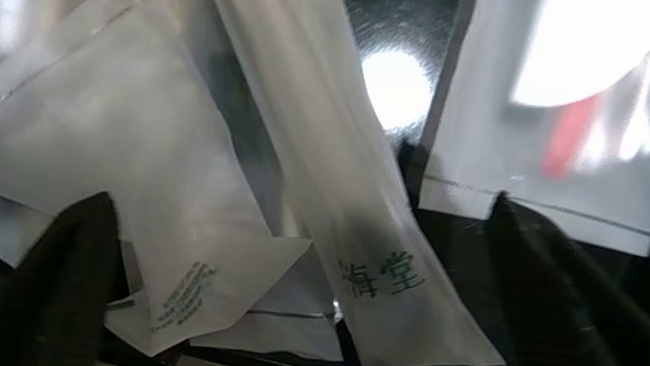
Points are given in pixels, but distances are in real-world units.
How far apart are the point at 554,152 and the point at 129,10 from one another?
0.113 metres

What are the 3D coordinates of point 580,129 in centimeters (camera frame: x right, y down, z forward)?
(6.3, -1.3, 18.0)

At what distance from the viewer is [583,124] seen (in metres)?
0.180

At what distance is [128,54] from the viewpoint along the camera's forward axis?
160 mm

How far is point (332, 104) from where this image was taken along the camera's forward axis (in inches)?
5.84

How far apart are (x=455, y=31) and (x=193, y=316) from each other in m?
0.099

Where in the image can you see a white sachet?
(105, 129)

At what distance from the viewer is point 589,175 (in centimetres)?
18.3

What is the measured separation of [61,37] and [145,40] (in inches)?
0.84

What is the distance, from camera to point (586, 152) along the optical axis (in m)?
0.182

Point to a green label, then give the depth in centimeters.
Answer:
[382, 276], 15.5 centimeters

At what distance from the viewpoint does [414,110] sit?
0.618 feet

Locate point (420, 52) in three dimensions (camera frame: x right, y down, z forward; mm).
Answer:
(24, -34, 187)

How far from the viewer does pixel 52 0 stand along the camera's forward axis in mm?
168

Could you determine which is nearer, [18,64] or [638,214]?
[18,64]

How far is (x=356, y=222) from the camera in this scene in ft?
0.503
